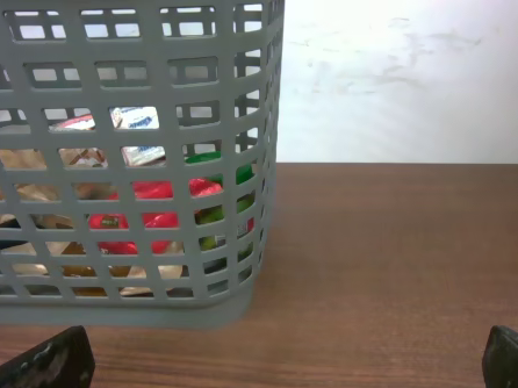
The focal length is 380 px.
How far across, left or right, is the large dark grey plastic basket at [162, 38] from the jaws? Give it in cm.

left: 6.2

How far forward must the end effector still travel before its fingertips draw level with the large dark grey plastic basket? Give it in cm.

12.3

